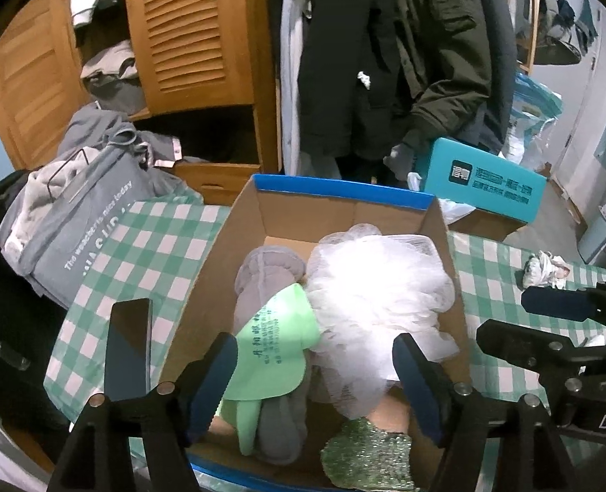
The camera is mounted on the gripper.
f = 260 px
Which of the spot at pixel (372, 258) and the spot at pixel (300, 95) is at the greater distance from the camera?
The farther one is the spot at pixel (300, 95).
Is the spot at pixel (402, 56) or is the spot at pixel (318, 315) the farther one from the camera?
The spot at pixel (402, 56), by depth.
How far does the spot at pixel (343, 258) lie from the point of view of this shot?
It's roughly 20.4cm from the lens.
